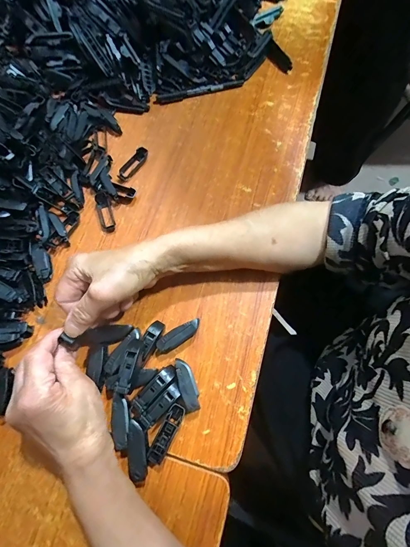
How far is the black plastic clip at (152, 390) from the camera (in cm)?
30.8
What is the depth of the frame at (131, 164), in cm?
40.6
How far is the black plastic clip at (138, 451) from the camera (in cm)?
28.4
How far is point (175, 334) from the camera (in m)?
0.316
